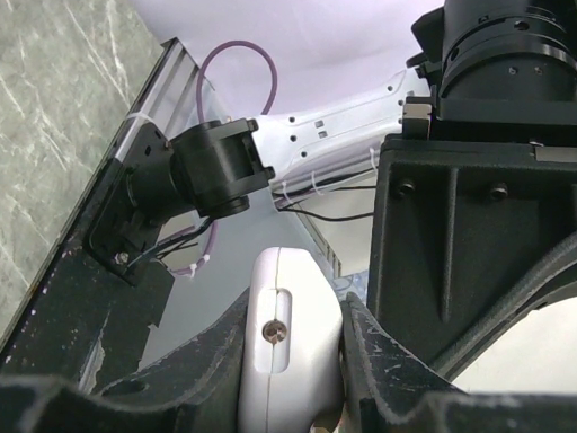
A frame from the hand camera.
Please estimate how far pixel 346,199 lies from pixel 245,108. Give it in millimeters. Roughly is fine.

233 millimetres

If you measured straight from pixel 298,417 to pixel 414,261 with a ruler, what would you get? Give it in millimeters. Roughly is fine.

77 millimetres

Work out how far pixel 346,199 is from the camera's viewpoint. Give it in millimeters. Roughly is fine.

862 millimetres

In this picture, how far from the camera is pixel 390,21? Give it in millimeters. Roughly is fine.

668 millimetres

